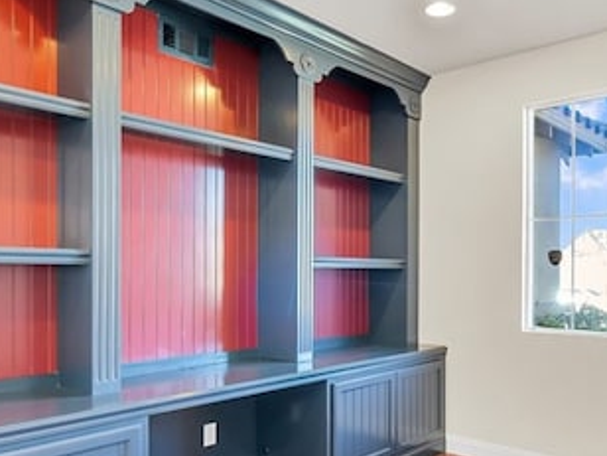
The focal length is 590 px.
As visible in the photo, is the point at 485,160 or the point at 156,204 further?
the point at 485,160

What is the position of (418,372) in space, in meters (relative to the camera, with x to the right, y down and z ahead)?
(0.79, 0.98, 3.88)

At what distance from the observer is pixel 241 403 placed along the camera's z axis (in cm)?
358

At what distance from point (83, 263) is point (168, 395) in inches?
26.8

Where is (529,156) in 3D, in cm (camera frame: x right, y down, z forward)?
(150, -46, 384)

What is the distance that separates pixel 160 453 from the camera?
315 cm

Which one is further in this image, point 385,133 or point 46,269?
point 385,133

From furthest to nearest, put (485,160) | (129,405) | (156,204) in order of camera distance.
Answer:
(485,160) → (156,204) → (129,405)

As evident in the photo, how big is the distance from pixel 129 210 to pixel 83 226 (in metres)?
0.46

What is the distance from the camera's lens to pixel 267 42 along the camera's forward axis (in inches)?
145

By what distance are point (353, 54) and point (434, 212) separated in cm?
125

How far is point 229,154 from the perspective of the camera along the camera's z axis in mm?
3580

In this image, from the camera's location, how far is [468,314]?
13.2 feet

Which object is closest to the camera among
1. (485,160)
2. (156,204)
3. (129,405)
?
(129,405)

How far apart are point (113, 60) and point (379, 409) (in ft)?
7.93

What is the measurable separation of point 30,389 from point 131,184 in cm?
109

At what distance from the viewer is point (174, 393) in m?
2.63

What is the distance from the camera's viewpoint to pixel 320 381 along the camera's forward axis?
3.28 meters

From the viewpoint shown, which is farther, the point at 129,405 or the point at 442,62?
the point at 442,62

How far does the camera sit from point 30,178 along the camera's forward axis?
2760 millimetres

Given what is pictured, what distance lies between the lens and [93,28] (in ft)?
8.78

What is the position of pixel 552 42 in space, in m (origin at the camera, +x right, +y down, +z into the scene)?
(1.56, -1.14, 3.66)

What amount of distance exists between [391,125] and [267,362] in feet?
6.62
